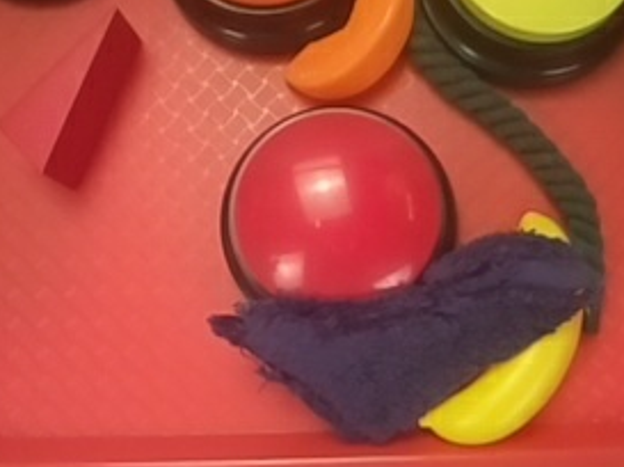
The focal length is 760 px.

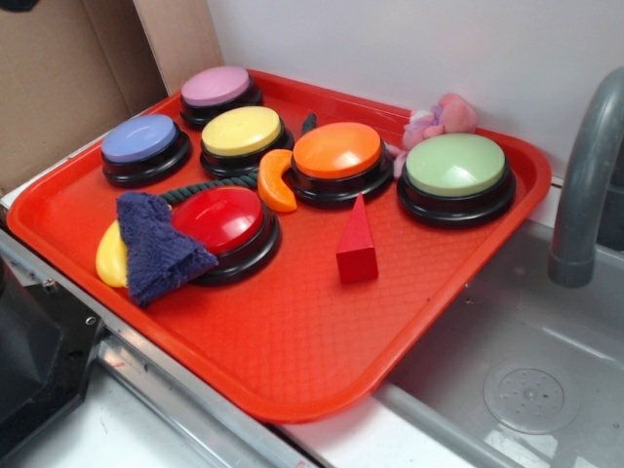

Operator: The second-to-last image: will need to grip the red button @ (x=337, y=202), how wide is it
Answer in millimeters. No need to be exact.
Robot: ~77 mm
